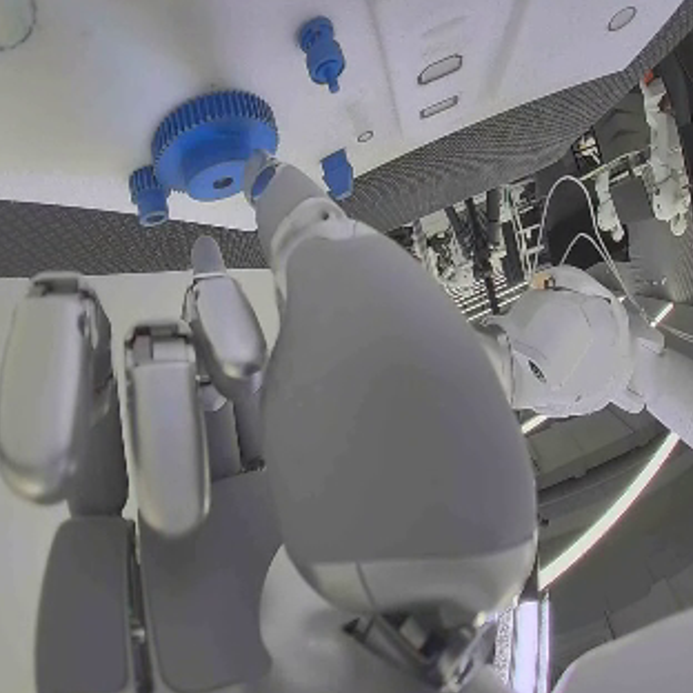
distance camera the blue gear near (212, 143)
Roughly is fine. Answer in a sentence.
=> The blue gear near (212, 143) appears at a camera distance of 10cm.
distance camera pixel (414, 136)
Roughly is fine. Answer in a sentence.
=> Pixel (414, 136) appears at a camera distance of 19cm.
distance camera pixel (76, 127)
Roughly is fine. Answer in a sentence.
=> Pixel (76, 127) appears at a camera distance of 7cm.
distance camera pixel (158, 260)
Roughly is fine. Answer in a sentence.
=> Pixel (158, 260) appears at a camera distance of 26cm.
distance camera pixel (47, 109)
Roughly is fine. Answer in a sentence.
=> Pixel (47, 109) appears at a camera distance of 5cm.
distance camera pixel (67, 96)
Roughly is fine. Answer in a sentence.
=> Pixel (67, 96) appears at a camera distance of 5cm.
